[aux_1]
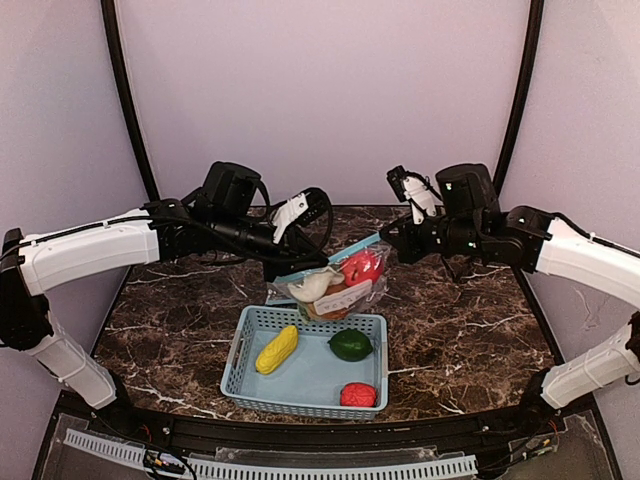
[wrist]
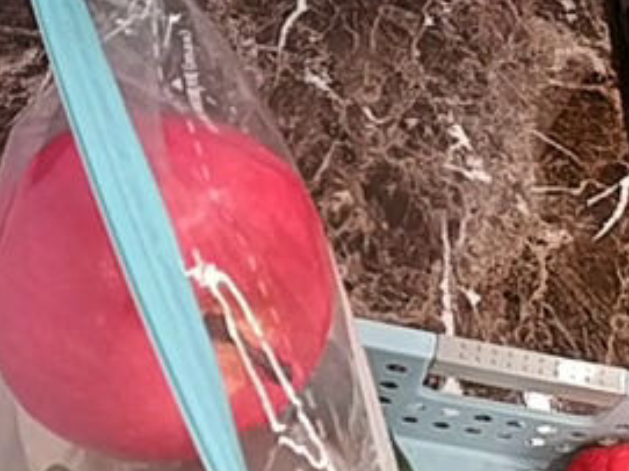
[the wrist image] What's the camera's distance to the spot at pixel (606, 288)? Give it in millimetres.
412
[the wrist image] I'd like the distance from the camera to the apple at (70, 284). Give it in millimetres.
146
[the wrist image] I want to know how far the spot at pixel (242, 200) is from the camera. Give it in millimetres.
155
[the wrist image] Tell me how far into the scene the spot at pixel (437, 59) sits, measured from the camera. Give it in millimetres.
490
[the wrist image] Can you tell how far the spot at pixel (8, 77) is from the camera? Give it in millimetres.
459
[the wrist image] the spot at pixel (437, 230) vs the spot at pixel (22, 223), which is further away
spot at pixel (437, 230)
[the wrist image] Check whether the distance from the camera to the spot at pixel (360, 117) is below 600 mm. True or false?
true
